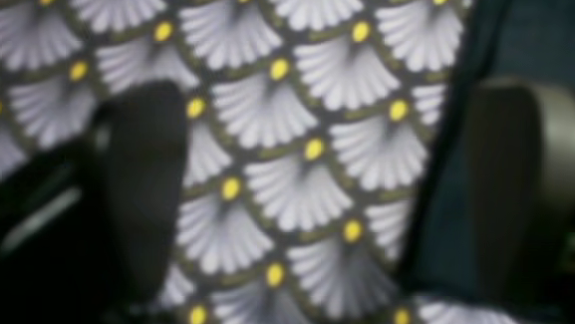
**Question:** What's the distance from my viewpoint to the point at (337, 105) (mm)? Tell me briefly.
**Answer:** About 165 mm from the camera.

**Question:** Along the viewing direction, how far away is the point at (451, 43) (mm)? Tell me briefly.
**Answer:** 164 mm from the camera.

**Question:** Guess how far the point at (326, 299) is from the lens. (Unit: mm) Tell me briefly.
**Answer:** The point at (326, 299) sits about 159 mm away.

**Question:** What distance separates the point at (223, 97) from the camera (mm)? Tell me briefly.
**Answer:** Somewhere near 167 mm.

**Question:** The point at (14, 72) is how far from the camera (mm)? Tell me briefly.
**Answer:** I'd estimate 172 mm.

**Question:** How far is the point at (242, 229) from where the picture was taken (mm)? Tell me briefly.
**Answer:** Depth: 163 mm.

